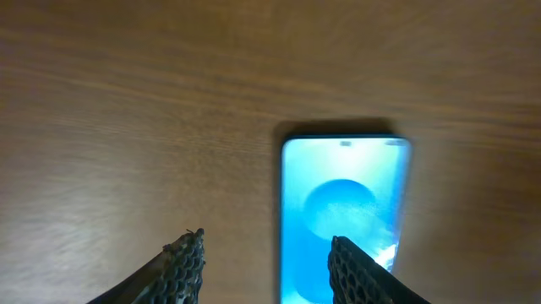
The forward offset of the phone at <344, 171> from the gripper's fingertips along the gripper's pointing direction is 6.9 centimeters.
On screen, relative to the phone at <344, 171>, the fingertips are lower.
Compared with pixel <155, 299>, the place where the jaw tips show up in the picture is higher.
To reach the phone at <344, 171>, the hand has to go right.
